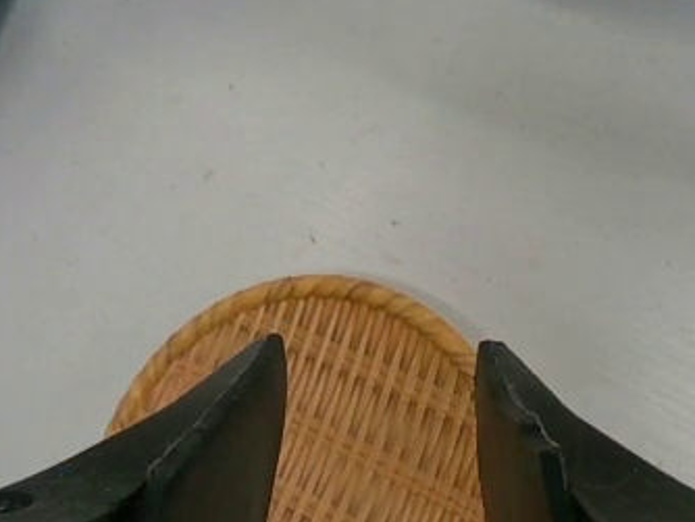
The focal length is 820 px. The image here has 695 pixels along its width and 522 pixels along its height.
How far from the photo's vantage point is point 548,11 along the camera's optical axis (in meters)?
0.341

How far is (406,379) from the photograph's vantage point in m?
0.300

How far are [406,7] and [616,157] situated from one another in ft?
0.403

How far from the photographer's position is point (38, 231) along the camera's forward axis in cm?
41.7

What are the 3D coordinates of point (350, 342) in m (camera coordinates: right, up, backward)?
(0.002, -0.031, -0.314)

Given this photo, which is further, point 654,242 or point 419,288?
point 419,288

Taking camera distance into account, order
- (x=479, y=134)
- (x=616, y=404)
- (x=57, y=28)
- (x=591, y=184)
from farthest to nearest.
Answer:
(x=57, y=28), (x=479, y=134), (x=591, y=184), (x=616, y=404)

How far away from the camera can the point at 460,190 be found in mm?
332

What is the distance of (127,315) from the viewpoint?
1.245ft

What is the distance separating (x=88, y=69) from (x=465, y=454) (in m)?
0.287

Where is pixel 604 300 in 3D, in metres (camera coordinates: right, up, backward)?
(0.095, -0.015, -0.296)

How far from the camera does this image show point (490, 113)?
13.28 inches

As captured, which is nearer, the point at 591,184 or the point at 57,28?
the point at 591,184

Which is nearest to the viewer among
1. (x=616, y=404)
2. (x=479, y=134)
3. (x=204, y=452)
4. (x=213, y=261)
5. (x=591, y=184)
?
(x=204, y=452)

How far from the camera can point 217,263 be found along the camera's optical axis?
14.52 inches

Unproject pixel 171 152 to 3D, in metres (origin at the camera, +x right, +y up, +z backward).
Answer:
(-0.083, 0.052, -0.398)

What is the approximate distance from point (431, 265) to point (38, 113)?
240mm

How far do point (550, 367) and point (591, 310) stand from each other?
26 mm

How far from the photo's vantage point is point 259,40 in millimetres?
397

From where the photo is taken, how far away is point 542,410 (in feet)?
0.349

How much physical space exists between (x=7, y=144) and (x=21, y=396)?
138 mm

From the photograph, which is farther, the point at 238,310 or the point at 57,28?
the point at 57,28

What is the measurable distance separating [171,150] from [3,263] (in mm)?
105
